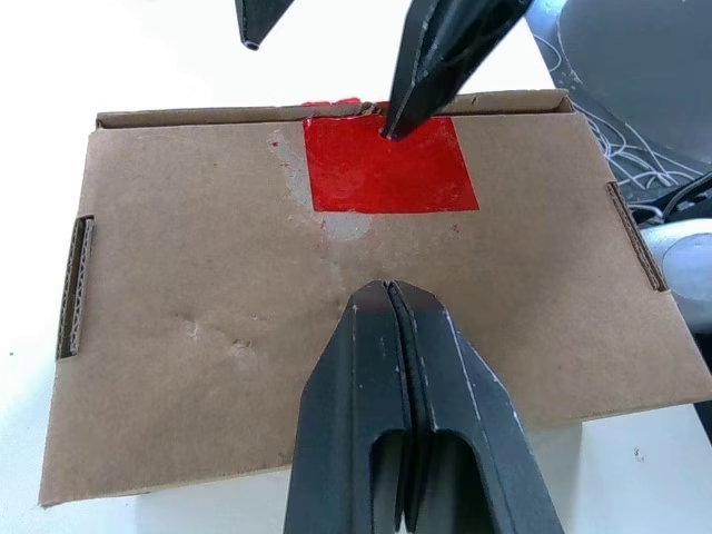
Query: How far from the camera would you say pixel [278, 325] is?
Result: Around 0.09m.
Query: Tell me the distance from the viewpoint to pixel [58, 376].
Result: Around 0.08m.
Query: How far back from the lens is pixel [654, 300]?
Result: Around 0.10m.
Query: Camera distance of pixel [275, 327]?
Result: Around 0.09m.
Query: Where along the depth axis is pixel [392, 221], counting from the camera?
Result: Around 0.11m.
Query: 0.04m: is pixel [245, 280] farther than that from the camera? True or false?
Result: True.
